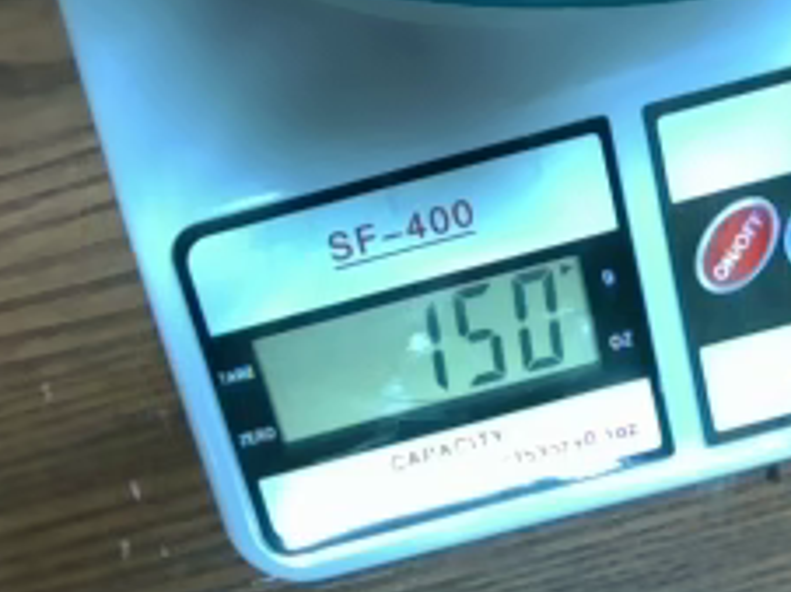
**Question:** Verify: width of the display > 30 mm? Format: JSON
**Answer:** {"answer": false}

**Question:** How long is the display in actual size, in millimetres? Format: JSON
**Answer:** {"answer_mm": 51}

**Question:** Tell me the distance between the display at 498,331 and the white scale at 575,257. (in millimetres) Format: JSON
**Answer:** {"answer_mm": 17}

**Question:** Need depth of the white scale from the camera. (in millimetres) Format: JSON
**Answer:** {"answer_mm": 176}

